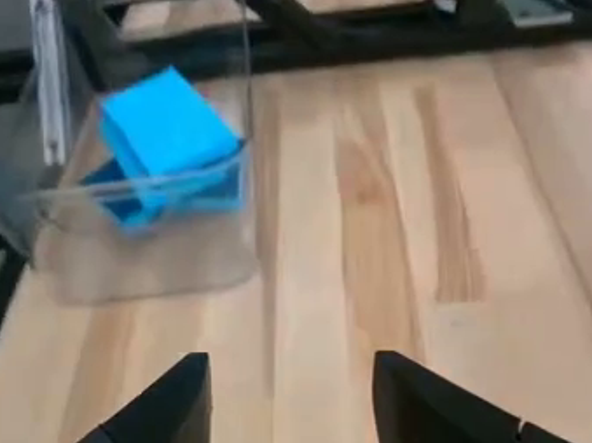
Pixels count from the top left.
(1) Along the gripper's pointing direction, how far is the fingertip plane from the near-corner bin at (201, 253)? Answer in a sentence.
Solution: Measured along the approach axis, the fingertips are short of the near-corner bin at (201, 253) by 284 mm.
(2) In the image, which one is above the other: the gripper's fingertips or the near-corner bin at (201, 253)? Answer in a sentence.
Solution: In the image, the near-corner bin at (201, 253) is above the gripper's fingertips.
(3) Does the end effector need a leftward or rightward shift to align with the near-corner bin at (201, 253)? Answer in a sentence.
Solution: In this image, the near-corner bin at (201, 253) sits on the gripper's left.
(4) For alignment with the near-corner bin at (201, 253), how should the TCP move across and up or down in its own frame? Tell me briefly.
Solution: You'd move 45 mm left and 63 mm down.
